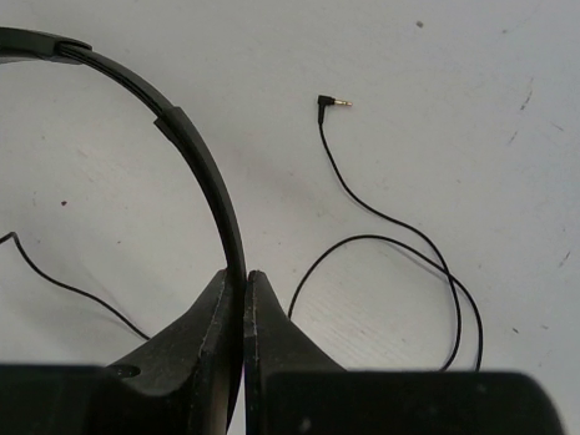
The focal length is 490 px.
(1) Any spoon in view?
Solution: no
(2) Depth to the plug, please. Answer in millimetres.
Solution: Around 406 mm.
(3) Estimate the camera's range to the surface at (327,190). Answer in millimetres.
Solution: Roughly 388 mm from the viewpoint.
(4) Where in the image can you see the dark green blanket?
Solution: I don't see any dark green blanket in this image.
